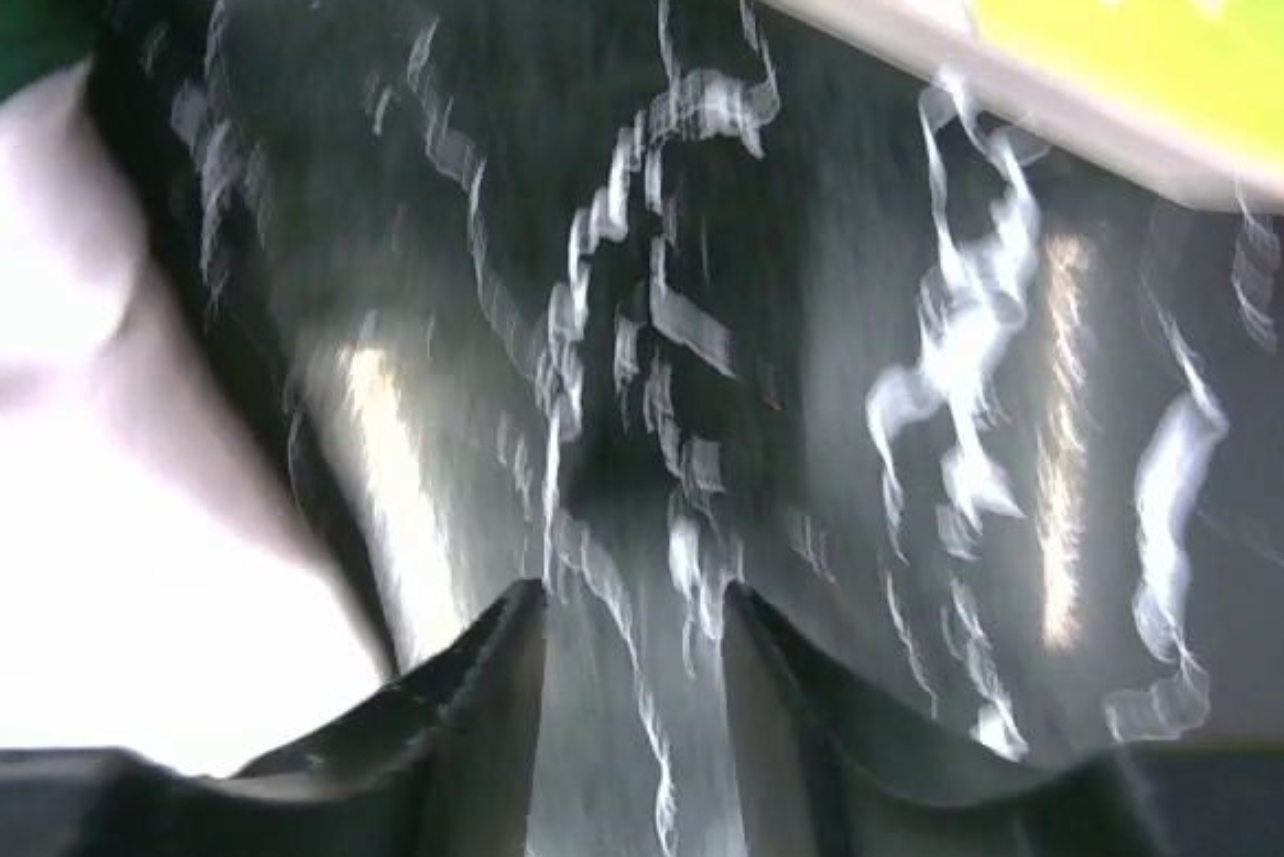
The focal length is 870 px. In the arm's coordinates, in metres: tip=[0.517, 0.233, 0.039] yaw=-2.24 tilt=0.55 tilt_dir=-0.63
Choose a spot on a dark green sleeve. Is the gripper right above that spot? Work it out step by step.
Dark green sleeve: at (1, 29)
Going straight down, the gripper lands at: (632, 549)
Offset right in the picture ≈ -0.076 m
Offset up in the picture ≈ 0.086 m
Picture right, in the arm's axes = (cos(yaw), sin(yaw)) = (cos(-2.24), sin(-2.24)) = (-0.620, -0.784)
Picture up, in the arm's axes = (-sin(yaw), cos(yaw)) = (0.784, -0.620)
Move = offset right · picture right + offset up · picture up = -0.076 · (-0.620, -0.784) + 0.086 · (0.784, -0.620) = (0.115, 0.006) m
Goal = tip + move = (0.517, 0.233) + (0.115, 0.006) = (0.632, 0.239) m
Distance to move = √(0.115² + 0.006²) = 0.115 m
Lined up (within 0.02 m)? 0.115 ≥ 0.02, so no
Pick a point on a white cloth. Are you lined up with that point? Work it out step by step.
White cloth: at (133, 591)
Going straight down, the gripper lands at: (632, 549)
Offset right in the picture ≈ -0.077 m
Offset up in the picture ≈ 0.008 m, ignoring height (the point only appears below the landing spot because of the viewpoint)
Picture right, in the arm's axes = (cos(yaw), sin(yaw)) = (cos(-2.24), sin(-2.24)) = (-0.620, -0.784)
Picture up, in the arm's axes = (-sin(yaw), cos(yaw)) = (0.784, -0.620)
Move = offset right · picture right + offset up · picture up = -0.077 · (-0.620, -0.784) + 0.008 · (0.784, -0.620) = (0.054, 0.055) m
Goal = tip + move = (0.517, 0.233) + (0.054, 0.055) = (0.571, 0.288) m
Distance to move = √(0.054² + 0.055²) = 0.077 m
Lined up (within 0.02 m)? 0.077 ≥ 0.02, so no
